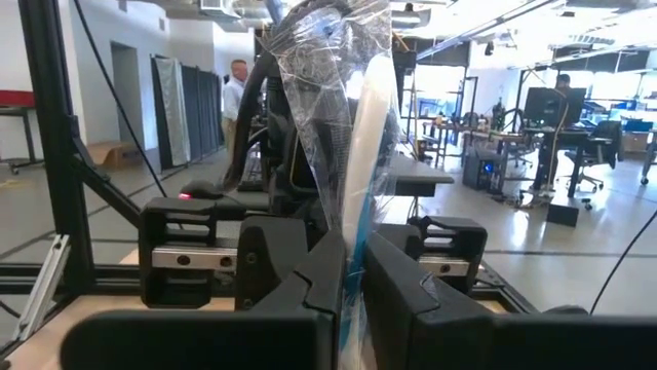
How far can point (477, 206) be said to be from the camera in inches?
164.08

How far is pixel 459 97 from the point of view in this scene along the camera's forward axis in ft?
16.366

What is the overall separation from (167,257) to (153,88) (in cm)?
527.1

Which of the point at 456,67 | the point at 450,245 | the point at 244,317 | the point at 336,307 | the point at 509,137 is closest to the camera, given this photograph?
the point at 244,317

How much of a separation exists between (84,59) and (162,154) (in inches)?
62.32

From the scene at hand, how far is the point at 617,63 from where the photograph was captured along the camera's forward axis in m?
4.505

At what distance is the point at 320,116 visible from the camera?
0.388ft

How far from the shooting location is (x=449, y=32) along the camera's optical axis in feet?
16.258

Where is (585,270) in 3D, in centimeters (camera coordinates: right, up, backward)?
(203.9, -65.4, -259.2)

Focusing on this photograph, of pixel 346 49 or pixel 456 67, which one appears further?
pixel 456 67

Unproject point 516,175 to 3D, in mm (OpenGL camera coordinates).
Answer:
(2661, 167, -4620)

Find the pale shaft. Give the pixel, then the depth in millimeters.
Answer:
[357,242], 98 millimeters

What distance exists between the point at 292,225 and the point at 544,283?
9.216ft

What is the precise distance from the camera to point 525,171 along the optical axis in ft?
15.050

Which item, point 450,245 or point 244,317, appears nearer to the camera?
point 244,317

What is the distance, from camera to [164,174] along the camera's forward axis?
180.95 inches

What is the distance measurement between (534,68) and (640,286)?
326.4 cm

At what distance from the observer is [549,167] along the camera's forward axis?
4140 millimetres
